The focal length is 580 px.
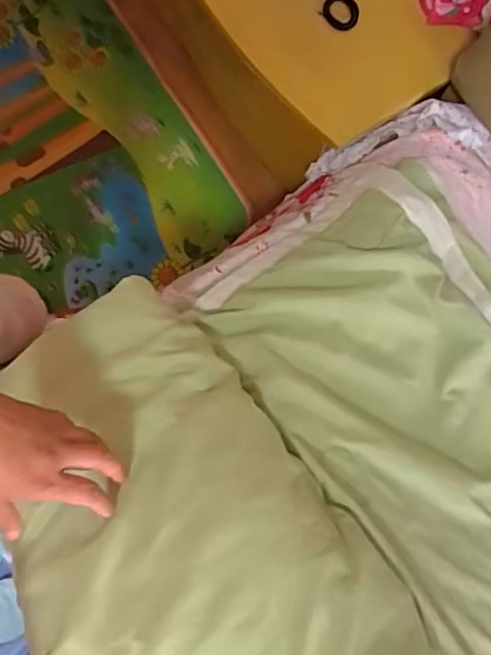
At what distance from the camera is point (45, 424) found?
1.583ft

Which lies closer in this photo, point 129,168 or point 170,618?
point 170,618

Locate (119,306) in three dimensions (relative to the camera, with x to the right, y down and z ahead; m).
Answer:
(-0.143, -0.026, 0.650)

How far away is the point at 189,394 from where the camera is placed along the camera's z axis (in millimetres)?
596

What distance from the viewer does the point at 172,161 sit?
121.8 centimetres

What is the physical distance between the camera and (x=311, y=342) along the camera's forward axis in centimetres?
68.6

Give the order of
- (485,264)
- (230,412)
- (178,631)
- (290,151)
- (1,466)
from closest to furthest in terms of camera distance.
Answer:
(1,466), (178,631), (230,412), (485,264), (290,151)

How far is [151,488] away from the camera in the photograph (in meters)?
0.53

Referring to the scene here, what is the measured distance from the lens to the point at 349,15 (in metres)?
0.80

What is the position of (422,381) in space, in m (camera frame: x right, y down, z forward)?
(0.203, 0.058, 0.701)

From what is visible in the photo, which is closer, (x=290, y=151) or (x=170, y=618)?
(x=170, y=618)

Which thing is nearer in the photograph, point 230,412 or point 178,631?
point 178,631

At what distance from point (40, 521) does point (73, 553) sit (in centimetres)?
5.8

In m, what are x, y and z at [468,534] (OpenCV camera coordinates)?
(0.223, 0.204, 0.634)

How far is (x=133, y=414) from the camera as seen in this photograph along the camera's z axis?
0.58m

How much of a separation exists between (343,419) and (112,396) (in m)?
0.24

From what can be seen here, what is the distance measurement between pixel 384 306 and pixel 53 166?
2.768ft

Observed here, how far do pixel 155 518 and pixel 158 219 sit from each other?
2.639 ft

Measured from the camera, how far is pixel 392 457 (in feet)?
2.09

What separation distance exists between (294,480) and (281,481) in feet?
0.06

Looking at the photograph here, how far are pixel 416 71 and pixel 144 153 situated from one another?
0.59 metres

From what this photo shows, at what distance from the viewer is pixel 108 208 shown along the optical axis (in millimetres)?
1214

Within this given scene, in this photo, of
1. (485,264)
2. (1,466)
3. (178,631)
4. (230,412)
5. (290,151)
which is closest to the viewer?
(1,466)
